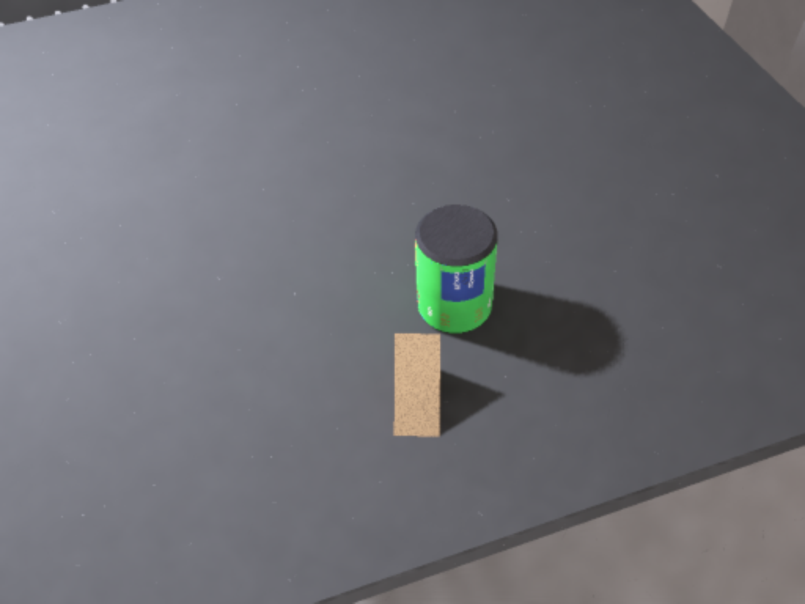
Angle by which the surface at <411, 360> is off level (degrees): 40
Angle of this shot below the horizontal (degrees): 53
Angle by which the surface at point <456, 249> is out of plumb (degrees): 90
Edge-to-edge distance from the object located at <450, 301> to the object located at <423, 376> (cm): 4
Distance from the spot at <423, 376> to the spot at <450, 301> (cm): 8
